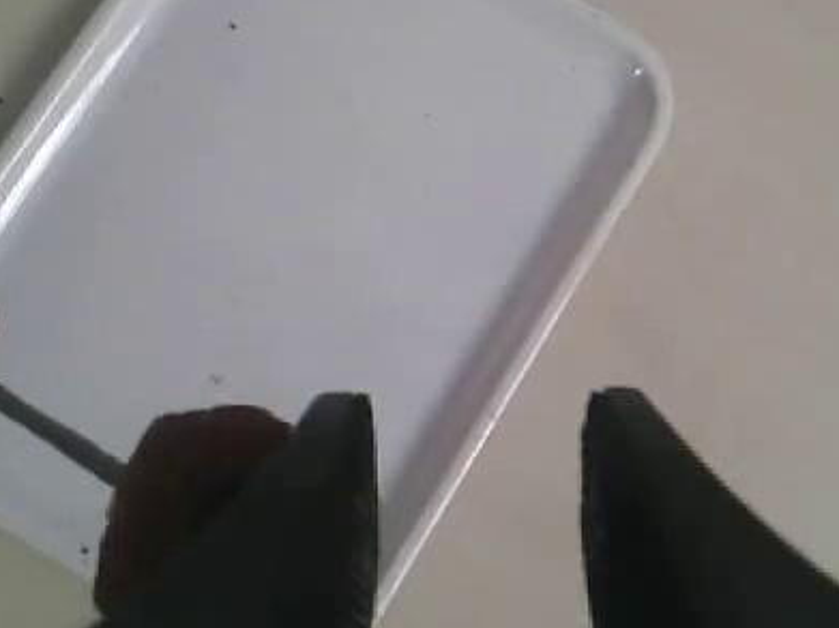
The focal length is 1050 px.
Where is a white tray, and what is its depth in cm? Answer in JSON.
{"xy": [335, 151], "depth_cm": 38.4}
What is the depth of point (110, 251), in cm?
37.4
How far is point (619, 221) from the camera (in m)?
0.391
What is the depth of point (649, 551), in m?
0.086
